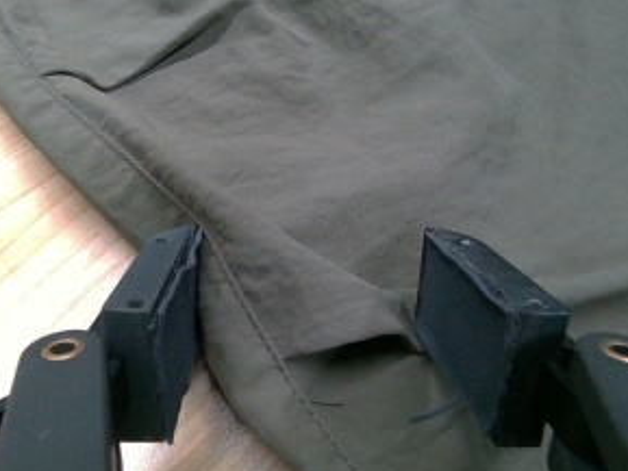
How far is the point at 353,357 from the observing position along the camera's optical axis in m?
0.094

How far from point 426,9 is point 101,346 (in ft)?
0.480

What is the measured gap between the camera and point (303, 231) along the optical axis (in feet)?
0.346

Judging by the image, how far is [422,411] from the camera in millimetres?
90

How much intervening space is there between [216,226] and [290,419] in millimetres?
42

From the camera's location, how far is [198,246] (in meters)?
0.095

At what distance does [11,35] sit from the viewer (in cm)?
14.1

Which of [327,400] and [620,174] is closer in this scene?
[327,400]

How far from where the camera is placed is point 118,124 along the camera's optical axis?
11.2cm

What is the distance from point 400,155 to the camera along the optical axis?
0.125 m

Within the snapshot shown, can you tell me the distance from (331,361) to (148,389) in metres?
0.038

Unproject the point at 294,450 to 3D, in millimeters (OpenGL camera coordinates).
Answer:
(-4, -38, -83)

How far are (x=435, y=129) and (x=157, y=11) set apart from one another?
9.9 centimetres

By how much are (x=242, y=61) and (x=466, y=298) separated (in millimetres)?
99

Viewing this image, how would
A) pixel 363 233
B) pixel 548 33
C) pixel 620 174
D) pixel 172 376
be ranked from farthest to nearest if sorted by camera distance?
1. pixel 548 33
2. pixel 620 174
3. pixel 363 233
4. pixel 172 376

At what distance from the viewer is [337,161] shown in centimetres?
12.2

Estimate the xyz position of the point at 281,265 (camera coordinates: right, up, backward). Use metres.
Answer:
(-0.007, -0.006, -0.097)

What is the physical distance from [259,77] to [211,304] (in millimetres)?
75

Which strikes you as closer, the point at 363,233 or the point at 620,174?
the point at 363,233

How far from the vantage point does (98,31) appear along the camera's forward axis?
14.7 cm

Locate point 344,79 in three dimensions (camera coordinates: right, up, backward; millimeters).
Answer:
(9, 47, -143)

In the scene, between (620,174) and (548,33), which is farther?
(548,33)

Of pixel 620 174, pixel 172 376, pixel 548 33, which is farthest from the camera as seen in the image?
pixel 548 33
